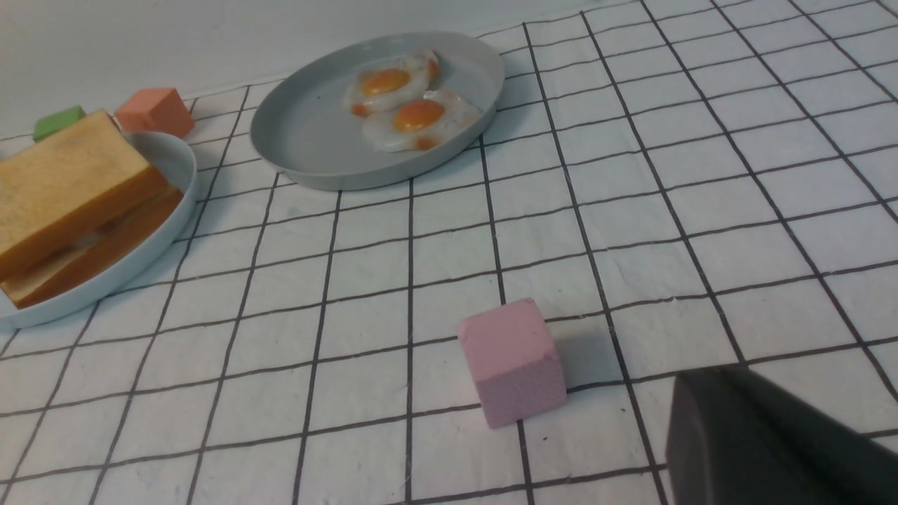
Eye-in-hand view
(1) Could you tell me how far apart the sandwich seen at (71,190) and the pink cube seen at (511,358) really are?
[a] 31.0 centimetres [b] 18.0 centimetres
Solution: a
(2) Would a 8.1 centimetres slot accommodate the pink cube widthwise?
[a] No [b] Yes
Solution: b
(3) Estimate depth: the sandwich.
[a] 59.4 centimetres [b] 39.4 centimetres [c] 89.6 centimetres
Solution: b
